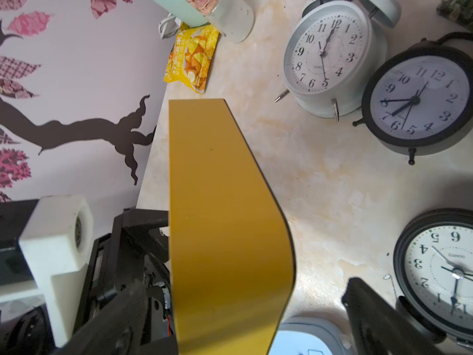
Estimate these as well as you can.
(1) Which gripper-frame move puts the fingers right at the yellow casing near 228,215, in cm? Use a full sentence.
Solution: Getting the fingertips onto the yellow casing near 228,215 requires moving 0.7 cm left, 3.5 cm up and 0.3 cm forward.
